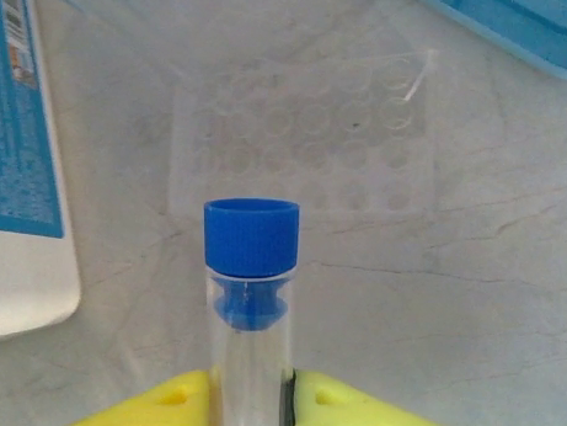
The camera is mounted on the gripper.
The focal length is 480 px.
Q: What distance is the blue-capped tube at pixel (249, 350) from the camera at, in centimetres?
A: 7.8 cm
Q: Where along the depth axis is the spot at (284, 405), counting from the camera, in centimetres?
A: 8.2 cm
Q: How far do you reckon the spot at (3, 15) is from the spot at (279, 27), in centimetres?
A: 17.3 cm
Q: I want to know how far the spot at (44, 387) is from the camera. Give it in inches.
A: 11.7 in
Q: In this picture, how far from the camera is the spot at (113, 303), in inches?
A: 11.5 in
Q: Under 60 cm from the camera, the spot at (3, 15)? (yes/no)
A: Yes
